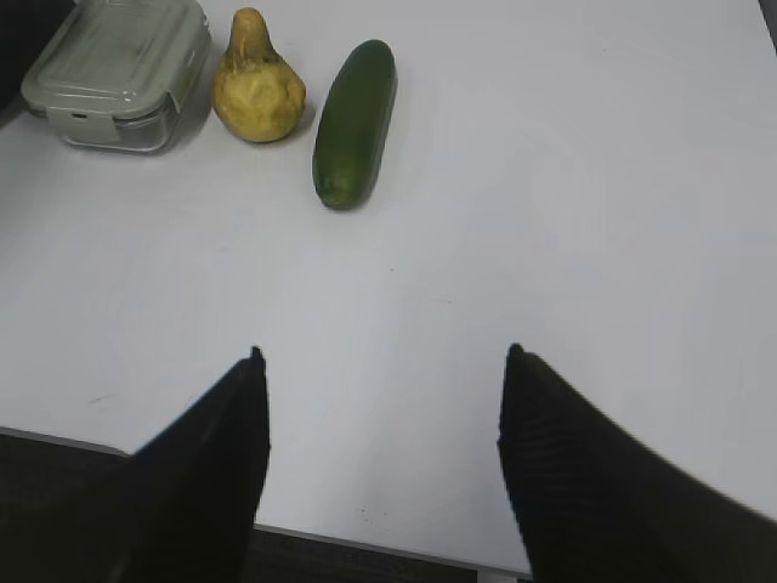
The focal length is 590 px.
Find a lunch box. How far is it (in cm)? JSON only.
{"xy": [119, 71], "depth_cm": 41.1}
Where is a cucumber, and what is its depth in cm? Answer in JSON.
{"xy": [355, 119], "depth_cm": 42.6}
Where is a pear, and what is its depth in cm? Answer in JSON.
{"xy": [257, 85], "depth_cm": 41.5}
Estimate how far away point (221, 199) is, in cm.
42.6
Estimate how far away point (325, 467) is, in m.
0.320
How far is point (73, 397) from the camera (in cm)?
33.8
